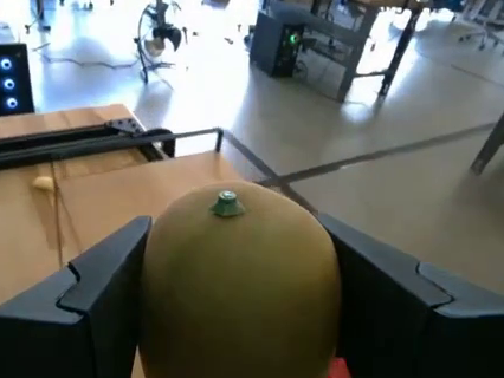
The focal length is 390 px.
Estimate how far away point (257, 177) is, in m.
2.17
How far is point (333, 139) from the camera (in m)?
2.65
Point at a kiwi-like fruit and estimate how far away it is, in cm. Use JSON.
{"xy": [239, 279], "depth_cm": 7.5}
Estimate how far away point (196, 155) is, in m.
0.48
